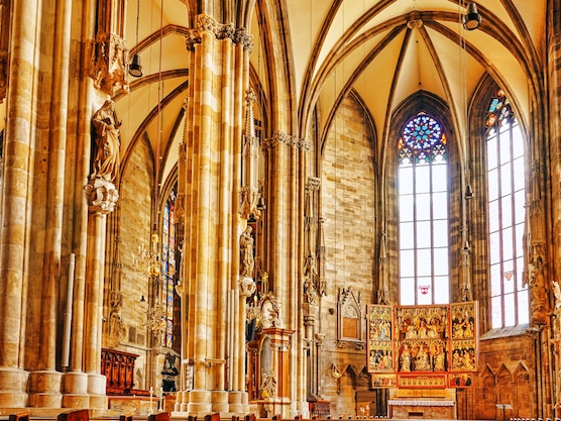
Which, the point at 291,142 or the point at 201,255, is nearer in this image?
the point at 201,255

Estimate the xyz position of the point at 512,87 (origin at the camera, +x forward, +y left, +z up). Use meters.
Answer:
(31.22, -8.50, 4.52)

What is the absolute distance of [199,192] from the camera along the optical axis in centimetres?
1973

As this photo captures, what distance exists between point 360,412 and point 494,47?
14.6 meters

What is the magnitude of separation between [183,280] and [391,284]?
55.3 feet

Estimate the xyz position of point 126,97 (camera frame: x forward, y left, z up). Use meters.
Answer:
(32.66, 5.94, 4.36)

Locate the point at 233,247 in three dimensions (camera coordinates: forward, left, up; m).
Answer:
(20.35, 1.13, -0.90)

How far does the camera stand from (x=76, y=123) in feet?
38.0

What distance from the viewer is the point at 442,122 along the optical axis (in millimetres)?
36201

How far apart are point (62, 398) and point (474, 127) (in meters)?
27.1

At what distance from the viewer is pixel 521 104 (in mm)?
31096

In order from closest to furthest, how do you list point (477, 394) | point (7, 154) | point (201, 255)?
point (7, 154) < point (201, 255) < point (477, 394)

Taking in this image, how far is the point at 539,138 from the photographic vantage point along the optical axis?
2856 centimetres

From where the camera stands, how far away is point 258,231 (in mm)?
31056

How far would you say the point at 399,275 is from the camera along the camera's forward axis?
3552 cm

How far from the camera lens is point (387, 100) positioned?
35488 millimetres

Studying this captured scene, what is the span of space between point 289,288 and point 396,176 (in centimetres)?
1075

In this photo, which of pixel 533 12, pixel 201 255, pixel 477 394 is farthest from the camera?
pixel 477 394

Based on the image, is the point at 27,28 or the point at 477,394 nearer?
the point at 27,28

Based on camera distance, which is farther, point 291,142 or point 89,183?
point 291,142

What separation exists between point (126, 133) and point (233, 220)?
14726mm

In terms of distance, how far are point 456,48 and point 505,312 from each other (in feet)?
33.8

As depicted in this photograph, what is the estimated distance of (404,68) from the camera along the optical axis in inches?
1358
